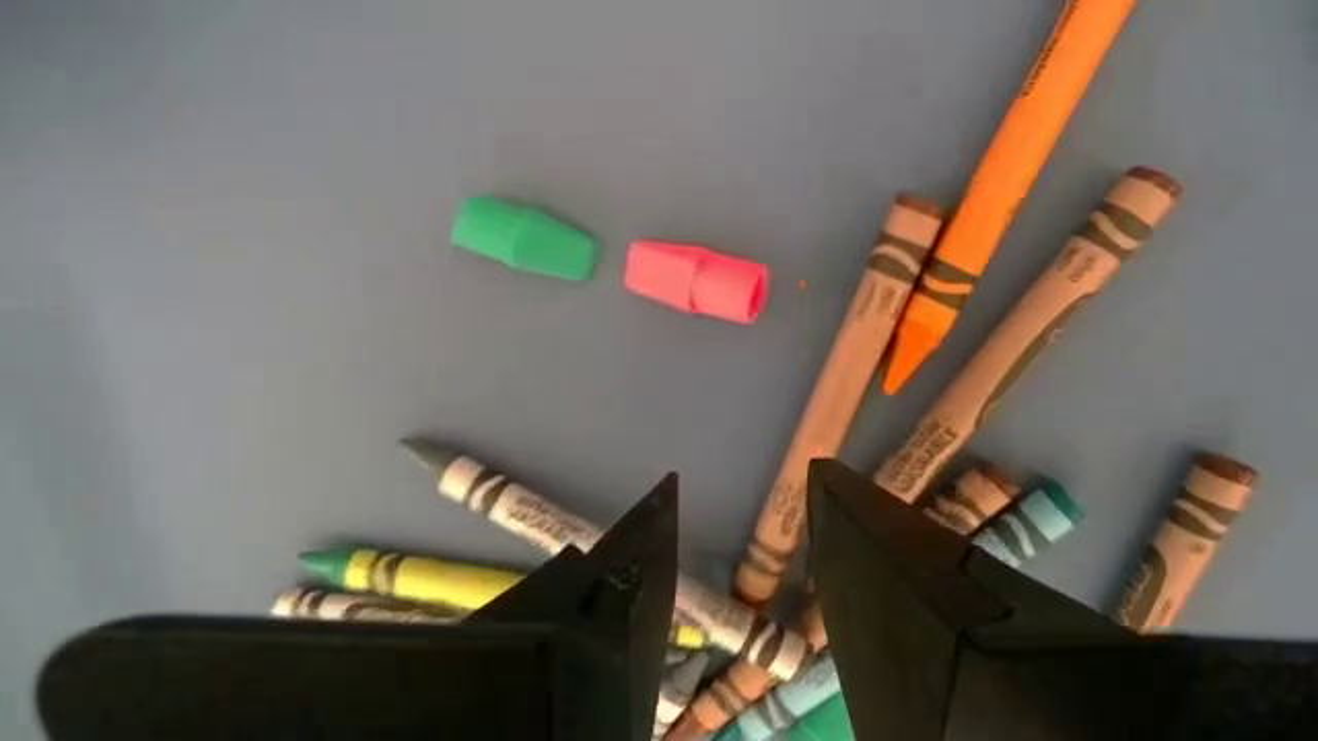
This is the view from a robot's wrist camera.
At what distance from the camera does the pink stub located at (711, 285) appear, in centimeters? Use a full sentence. The camera sees the pink stub located at (711, 285) at a depth of 11.4 centimeters.
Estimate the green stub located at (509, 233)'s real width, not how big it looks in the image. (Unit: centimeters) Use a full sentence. The width of the green stub located at (509, 233) is 1.1 centimeters.
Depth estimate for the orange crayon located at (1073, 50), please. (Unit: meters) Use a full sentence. The depth of the orange crayon located at (1073, 50) is 0.099 meters.
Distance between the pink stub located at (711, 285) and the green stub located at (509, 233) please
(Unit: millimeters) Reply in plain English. Straight-line distance, the pink stub located at (711, 285) to the green stub located at (509, 233): 36 millimeters.
